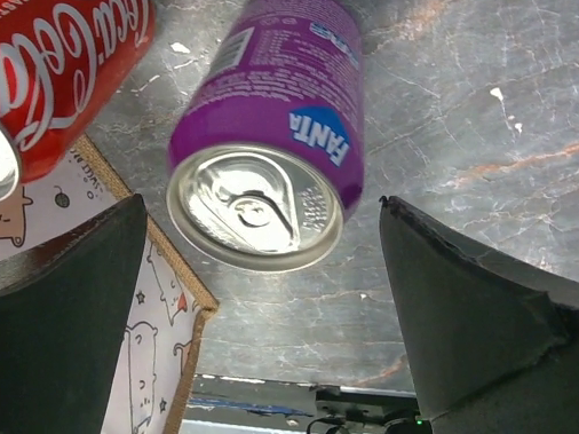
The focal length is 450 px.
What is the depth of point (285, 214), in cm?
13.3
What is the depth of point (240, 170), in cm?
12.6
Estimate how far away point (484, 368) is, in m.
0.075
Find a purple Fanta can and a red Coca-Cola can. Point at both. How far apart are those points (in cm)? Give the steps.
Purple Fanta can: at (278, 136), depth ≈ 12.1 cm
Red Coca-Cola can: at (21, 62), depth ≈ 13.5 cm
Offset in the image plane ≈ 8.2 cm
Depth offset = 13.5 - 12.1 = 1.4 cm
Straight-line distance = √(offset in the image plane² + depth offset²) = √(8.2² + 1.4²) = 8.3 cm
